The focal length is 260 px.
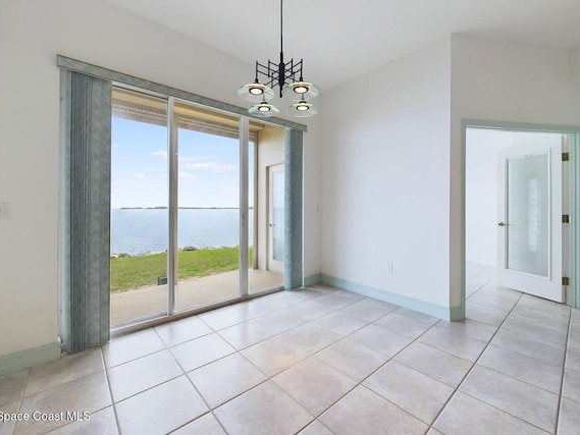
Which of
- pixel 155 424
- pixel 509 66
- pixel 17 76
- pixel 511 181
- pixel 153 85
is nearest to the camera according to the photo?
pixel 155 424

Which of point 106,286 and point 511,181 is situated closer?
point 106,286

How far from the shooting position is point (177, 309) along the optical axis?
3076mm

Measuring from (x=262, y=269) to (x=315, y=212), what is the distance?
1604 mm

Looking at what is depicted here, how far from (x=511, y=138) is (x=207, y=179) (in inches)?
234

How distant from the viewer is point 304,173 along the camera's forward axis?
4.22 meters

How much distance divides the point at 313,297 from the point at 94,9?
3.92 metres

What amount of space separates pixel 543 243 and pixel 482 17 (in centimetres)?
303

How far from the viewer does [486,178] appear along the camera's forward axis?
20.0 feet

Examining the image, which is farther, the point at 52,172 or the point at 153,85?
the point at 153,85

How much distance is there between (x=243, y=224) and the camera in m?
3.58

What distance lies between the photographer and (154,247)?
296 centimetres

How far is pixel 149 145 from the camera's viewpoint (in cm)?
288

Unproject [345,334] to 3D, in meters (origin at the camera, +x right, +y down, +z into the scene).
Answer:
(0.54, 1.17, 2.65)

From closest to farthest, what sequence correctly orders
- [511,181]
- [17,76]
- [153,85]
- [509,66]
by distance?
[17,76]
[153,85]
[509,66]
[511,181]

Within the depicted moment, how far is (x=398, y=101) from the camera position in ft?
11.3

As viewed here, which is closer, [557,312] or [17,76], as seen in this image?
[17,76]

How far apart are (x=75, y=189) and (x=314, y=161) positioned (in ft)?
10.4

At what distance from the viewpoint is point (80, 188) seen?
2.24 meters

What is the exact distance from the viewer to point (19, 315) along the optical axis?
6.53 feet

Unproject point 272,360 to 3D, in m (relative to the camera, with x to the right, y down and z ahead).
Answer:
(-0.15, 1.19, 2.19)

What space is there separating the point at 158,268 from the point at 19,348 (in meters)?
1.28

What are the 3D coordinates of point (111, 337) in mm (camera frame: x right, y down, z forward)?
(-1723, 1159, 2478)
